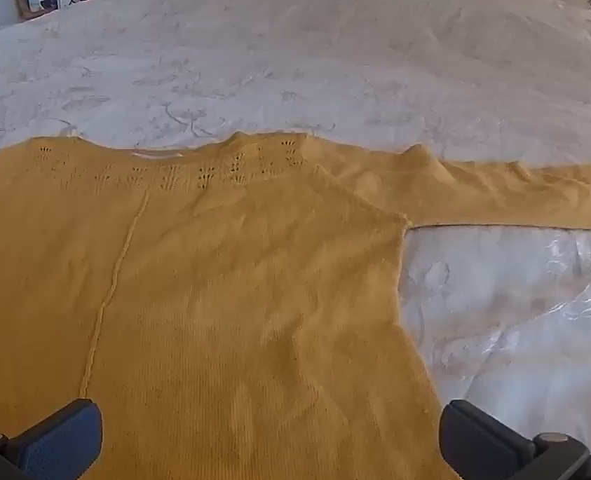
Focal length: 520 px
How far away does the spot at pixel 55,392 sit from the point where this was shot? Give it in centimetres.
24.2 centimetres from the camera.
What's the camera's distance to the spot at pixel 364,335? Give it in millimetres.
296 millimetres or so.
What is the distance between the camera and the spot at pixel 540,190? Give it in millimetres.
That's 449 millimetres.
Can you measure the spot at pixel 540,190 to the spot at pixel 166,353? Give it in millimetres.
362 millimetres
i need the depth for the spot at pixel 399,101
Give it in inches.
I'd estimate 25.5 inches.
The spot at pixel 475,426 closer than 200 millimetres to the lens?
Yes
